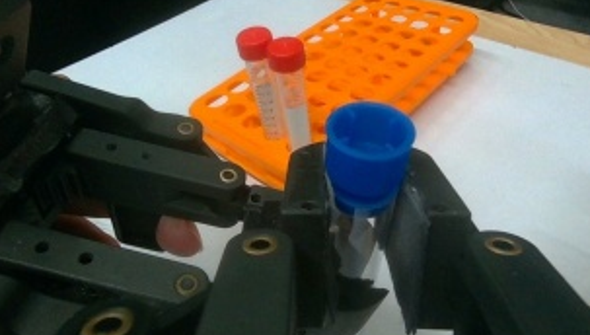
**Which is farther away in this picture, the surface at (x=185, y=289) or the surface at (x=121, y=162)?**
surface at (x=121, y=162)

**From the camera, how far is the surface at (x=291, y=236)? I need it in cm. Digits only.**
6.3

**What margin of depth does the surface at (x=478, y=51) have over the surface at (x=439, y=152)? I need it in cm. Digits only.**
8.9

**So how far away from us is the surface at (x=6, y=59) in this picture? I need it in cm. Digits only.**
10.5

